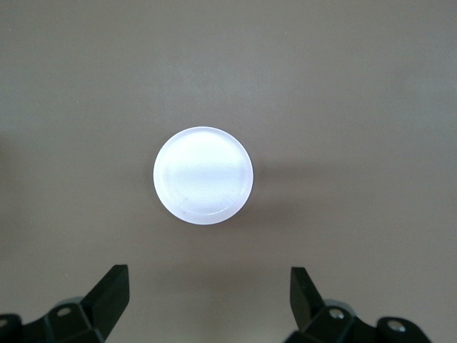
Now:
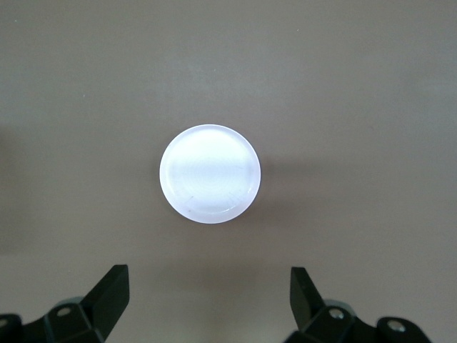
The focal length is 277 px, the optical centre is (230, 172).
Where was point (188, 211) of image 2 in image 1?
[183, 212]
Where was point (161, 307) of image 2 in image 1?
[158, 308]
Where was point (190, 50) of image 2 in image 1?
[181, 54]
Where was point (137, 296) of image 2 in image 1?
[135, 297]
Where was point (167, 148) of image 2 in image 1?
[160, 151]
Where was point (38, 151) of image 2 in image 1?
[35, 157]
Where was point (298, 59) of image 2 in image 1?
[288, 61]
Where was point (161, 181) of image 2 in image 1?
[155, 184]
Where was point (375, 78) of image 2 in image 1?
[364, 77]
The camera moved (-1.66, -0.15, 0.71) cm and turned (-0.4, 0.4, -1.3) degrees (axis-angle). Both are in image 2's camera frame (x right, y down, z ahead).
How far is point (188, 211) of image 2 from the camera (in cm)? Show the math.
In image 1: (183, 212)
Lens distortion: small
With the camera's turn undone = (183, 212) rotated by (0.4, -0.4, 1.3) degrees = (180, 209)
Parallax in x = 180 - 188 = -8 px, too small to triangulate
Depth ≈ 52.2 cm
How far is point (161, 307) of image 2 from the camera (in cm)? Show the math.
In image 1: (158, 308)
Lens distortion: small
With the camera's turn undone = (158, 308) rotated by (0.4, -0.4, 1.3) degrees = (153, 304)
Parallax in x = 153 - 161 = -8 px, too small to triangulate
Depth ≈ 56.5 cm
